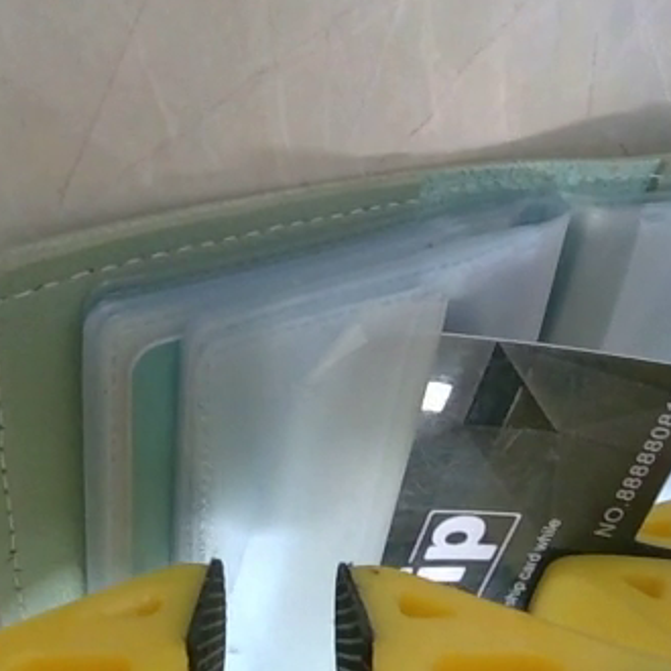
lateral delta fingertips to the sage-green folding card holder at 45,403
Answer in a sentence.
The off-center distance of the sage-green folding card holder at 45,403 from the gripper centerline is 0.025 m to the left.

